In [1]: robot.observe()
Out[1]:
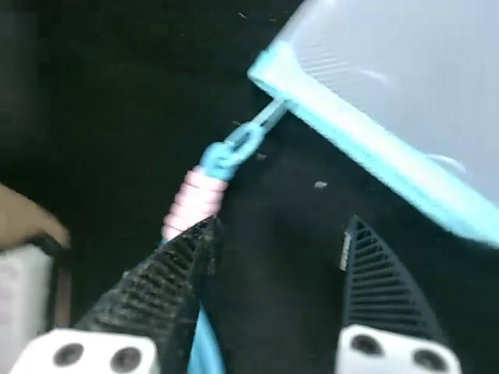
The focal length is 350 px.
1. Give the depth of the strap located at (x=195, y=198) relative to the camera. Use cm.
~15.3 cm
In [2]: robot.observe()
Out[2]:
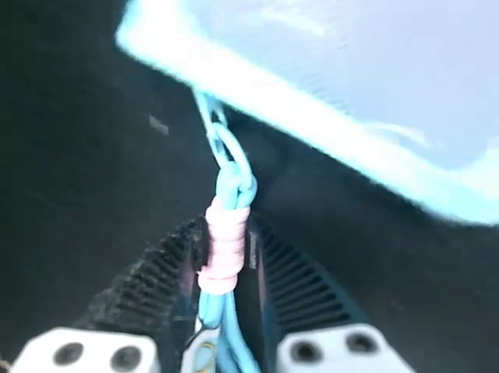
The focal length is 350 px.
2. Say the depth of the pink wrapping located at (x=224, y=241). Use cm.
~12.3 cm
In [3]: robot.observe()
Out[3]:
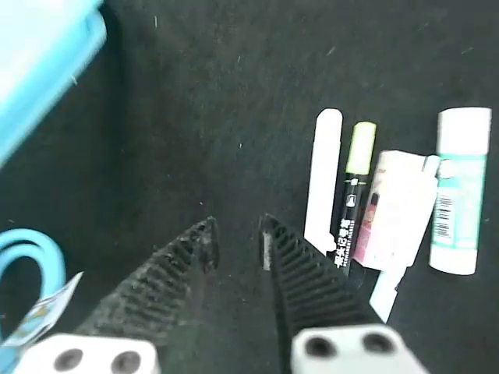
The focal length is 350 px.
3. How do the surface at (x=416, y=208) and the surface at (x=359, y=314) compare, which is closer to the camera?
The surface at (x=359, y=314)
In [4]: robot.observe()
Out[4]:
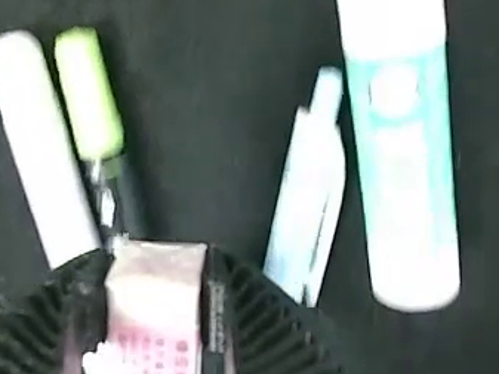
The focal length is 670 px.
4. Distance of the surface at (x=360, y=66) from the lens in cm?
~15.0 cm
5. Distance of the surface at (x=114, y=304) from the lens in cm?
~12.1 cm
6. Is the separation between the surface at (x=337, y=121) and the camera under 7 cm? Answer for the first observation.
Nope
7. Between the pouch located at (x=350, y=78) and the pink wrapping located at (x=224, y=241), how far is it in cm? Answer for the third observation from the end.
~6.7 cm
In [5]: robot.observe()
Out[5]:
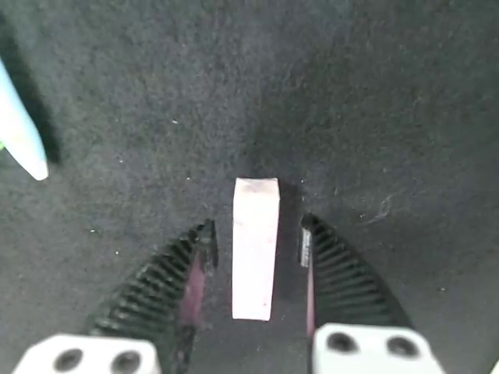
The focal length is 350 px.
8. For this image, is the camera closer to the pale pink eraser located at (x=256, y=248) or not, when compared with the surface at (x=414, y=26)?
Nope
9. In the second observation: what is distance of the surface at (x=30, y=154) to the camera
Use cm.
~12.3 cm
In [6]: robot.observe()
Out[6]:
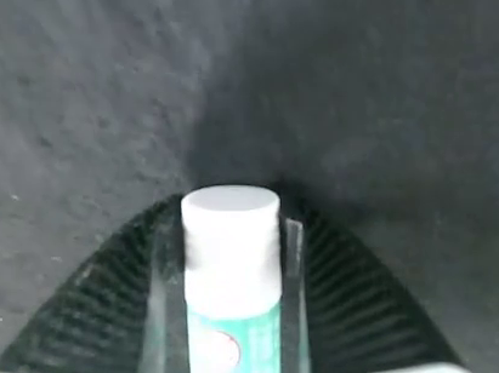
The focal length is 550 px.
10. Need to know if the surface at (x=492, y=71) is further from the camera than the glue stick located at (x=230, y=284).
Nope
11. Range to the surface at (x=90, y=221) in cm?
~13.9 cm
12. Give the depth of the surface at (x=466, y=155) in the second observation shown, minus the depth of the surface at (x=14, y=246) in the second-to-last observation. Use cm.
-4.3 cm
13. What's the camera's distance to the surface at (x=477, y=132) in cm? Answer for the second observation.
~11.3 cm
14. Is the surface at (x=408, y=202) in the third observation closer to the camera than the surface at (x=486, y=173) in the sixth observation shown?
Nope
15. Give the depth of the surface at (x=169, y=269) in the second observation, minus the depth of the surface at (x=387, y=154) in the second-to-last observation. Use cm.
-2.8 cm
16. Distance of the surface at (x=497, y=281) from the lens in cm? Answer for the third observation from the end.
~18.5 cm
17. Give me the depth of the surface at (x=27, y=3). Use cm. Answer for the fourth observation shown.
~14.9 cm
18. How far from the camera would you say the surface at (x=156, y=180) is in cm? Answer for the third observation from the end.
~17.0 cm
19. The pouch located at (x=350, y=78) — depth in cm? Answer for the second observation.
~10.9 cm
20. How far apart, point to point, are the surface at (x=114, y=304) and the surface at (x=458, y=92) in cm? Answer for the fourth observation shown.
~9.5 cm
